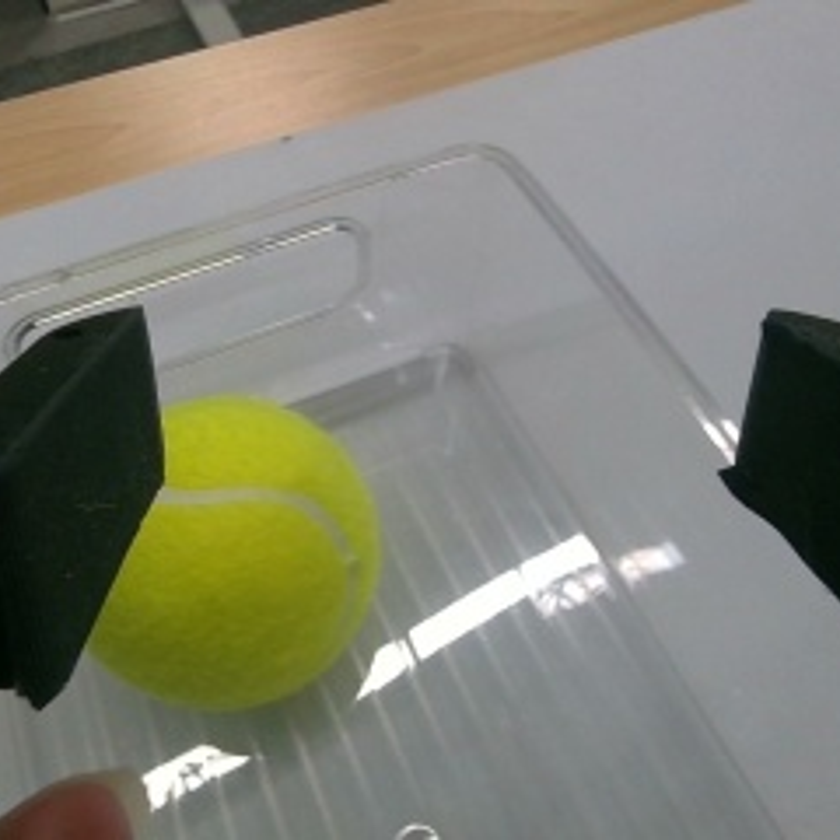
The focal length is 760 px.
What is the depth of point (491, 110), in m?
0.31
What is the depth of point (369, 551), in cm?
16.8
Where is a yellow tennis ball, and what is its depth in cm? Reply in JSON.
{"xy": [243, 547], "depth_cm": 14.6}
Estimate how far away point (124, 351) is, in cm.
9.3
